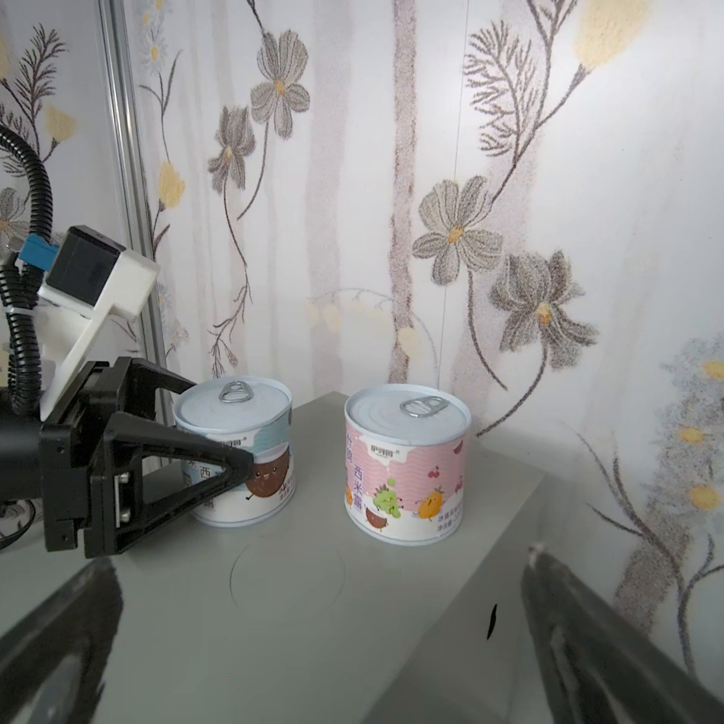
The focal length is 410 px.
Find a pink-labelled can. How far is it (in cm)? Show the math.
Location: (408, 423)
Edges: (407, 384), (407, 544)
Size in the image = 544 - 384 = 160 px
True size ~ 9.5 cm
Depth = focal length * true size / size in the image = 410 * 9.5 / 160 = 24.3 cm
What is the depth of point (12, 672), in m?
0.065
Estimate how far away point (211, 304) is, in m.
0.710
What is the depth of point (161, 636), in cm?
18.4
